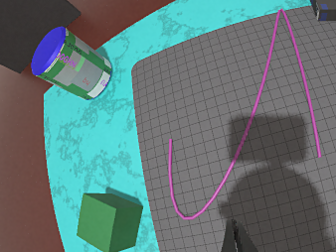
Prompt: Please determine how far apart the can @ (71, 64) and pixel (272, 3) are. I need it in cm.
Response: 28.4cm

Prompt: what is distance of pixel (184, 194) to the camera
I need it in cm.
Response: 24.5cm

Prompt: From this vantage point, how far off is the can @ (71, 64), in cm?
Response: 28.0cm

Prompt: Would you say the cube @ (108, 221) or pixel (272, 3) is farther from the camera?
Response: Pixel (272, 3)

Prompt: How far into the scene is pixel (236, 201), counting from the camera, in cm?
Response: 21.7cm

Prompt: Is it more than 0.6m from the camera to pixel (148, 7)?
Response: Yep

